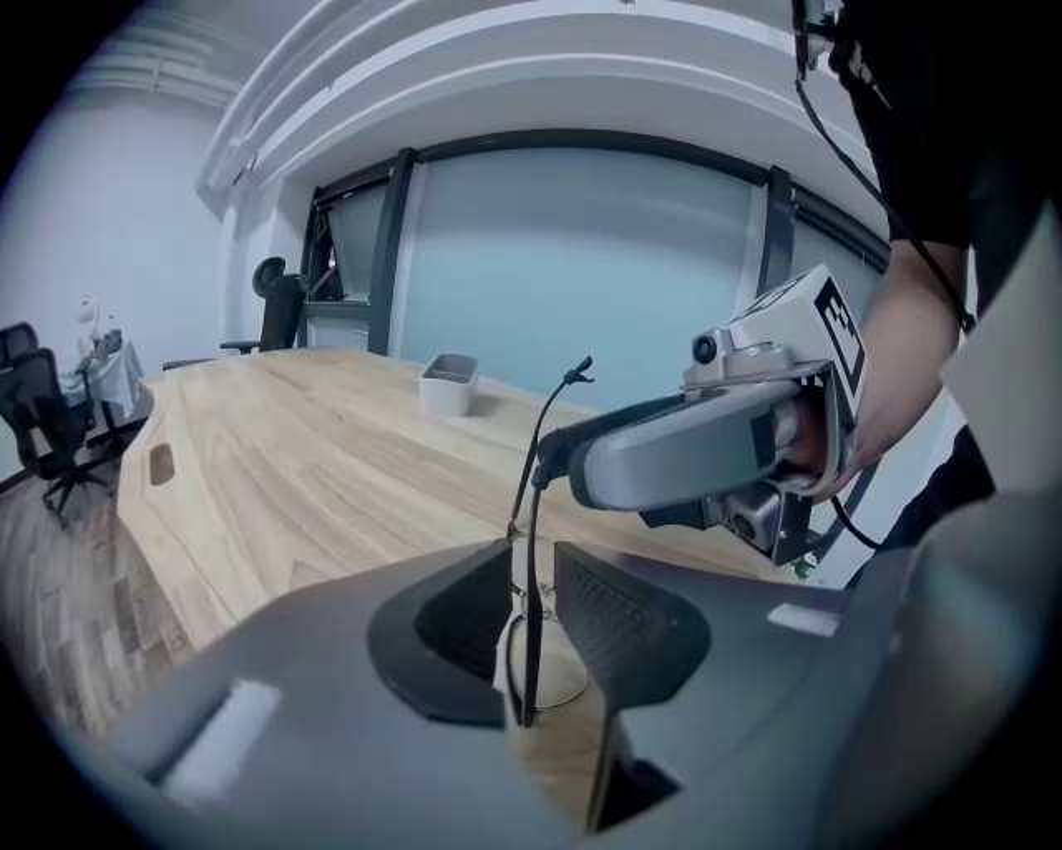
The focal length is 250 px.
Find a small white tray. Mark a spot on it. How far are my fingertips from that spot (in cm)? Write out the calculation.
Where the fingertips would meet: at (547, 535), depth: about 11.0 cm
Small white tray: at (447, 382), depth: about 40.7 cm
Forward = object depth - fingertip depth = 40.7 - 11.0 = 29.7 cm
Right of the fingertips: about -14.8 cm
Down from the fingertips: about -11.7 cm
Total distance = sqrt(forward^2 + right^2 + down^2) = sqrt(29.7^2 + (-14.8)^2 + (-11.7)^2) = 35.2 cm
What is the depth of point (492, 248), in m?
1.001
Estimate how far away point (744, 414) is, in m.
0.074
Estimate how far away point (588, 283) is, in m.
0.931
